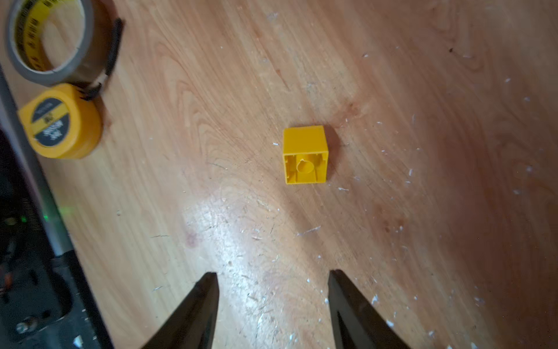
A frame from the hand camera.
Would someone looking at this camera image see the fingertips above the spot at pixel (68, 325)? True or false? true
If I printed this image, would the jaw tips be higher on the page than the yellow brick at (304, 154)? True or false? false
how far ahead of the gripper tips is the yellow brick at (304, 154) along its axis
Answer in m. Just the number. 0.065
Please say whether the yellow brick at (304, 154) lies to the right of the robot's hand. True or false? true
